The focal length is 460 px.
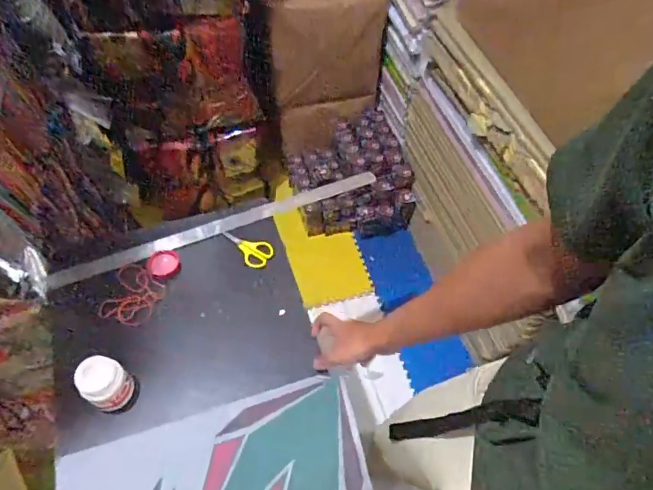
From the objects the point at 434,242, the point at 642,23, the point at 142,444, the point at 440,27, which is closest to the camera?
the point at 142,444

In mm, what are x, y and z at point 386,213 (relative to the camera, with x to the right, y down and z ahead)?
(211, -112, 1630)

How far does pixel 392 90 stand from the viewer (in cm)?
159.6

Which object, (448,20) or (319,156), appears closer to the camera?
(448,20)

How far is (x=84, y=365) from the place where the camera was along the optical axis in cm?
63.1

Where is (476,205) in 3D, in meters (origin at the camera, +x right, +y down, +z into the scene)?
(0.427, -0.113, 1.313)

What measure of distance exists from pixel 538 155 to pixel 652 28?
10.84 inches

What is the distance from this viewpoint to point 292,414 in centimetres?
68.8

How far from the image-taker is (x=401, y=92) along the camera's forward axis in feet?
5.023

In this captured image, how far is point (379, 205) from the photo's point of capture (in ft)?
5.304

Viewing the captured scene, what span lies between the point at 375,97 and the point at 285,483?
54.24 inches

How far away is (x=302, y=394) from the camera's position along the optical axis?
0.699 metres

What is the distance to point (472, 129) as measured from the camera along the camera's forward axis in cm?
114.3

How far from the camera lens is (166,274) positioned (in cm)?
81.1

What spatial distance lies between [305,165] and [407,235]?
45.2 cm

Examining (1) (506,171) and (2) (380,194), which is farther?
(2) (380,194)

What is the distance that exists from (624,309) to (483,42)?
0.845 metres

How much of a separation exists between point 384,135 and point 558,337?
1.330 metres

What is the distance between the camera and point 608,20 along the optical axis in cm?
74.9

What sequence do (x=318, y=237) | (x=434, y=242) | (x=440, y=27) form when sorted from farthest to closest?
(x=318, y=237)
(x=434, y=242)
(x=440, y=27)

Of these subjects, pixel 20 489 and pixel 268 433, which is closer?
pixel 268 433

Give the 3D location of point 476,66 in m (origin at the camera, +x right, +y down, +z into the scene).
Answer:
(0.347, -0.412, 1.070)

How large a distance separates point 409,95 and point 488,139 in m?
0.485
